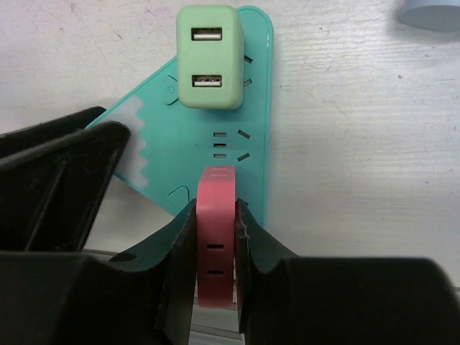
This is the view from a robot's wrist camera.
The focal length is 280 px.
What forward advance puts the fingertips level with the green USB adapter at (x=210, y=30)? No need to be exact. 3cm.
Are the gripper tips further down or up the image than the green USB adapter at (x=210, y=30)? Down.
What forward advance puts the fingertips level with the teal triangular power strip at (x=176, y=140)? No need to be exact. 4cm.
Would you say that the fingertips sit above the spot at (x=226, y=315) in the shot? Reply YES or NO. YES.
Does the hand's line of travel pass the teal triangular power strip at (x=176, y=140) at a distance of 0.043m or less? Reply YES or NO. YES.
